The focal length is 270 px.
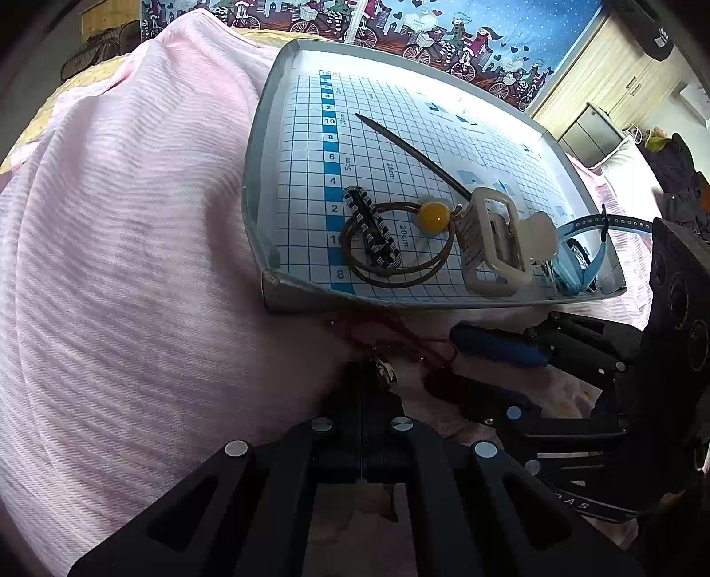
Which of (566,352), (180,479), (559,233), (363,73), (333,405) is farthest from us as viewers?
(363,73)

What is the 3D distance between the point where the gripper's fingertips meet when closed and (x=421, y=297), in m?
0.048

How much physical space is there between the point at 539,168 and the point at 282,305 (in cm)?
33.0

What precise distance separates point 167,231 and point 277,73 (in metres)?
0.138

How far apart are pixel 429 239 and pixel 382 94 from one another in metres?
0.159

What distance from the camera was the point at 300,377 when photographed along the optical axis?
0.096 metres

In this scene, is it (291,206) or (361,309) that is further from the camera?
(291,206)

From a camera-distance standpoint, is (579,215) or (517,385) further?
(579,215)

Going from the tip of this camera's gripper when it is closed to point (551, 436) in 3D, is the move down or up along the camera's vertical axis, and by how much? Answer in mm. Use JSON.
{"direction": "down", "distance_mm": 20}

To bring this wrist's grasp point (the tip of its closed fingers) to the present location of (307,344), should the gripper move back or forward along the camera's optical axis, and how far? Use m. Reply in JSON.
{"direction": "back", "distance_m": 0.025}

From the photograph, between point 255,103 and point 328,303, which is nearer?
point 328,303

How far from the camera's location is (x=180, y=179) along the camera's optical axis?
0.330 feet

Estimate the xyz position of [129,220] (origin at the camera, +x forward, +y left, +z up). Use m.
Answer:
(0.084, 0.098, 0.034)

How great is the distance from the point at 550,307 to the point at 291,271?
0.182 m

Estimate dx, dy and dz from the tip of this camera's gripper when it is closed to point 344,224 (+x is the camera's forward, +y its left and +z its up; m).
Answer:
(0.006, 0.006, 0.073)

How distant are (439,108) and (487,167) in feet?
0.274

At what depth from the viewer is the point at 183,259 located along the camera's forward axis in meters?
0.085

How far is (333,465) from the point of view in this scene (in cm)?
6.6

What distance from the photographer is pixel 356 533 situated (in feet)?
0.239

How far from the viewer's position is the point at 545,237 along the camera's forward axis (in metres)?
0.127

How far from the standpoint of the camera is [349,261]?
5.02 inches

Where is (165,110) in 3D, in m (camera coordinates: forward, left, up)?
(0.113, 0.126, 0.124)

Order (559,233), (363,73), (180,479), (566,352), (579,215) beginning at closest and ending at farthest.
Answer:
(180,479) < (566,352) < (559,233) < (363,73) < (579,215)

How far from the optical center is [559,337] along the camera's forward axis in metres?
0.124

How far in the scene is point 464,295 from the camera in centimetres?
14.2

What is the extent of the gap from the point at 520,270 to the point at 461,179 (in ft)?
0.295

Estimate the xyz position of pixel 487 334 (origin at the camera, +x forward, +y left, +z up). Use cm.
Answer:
(12.7, -6.7, -1.8)
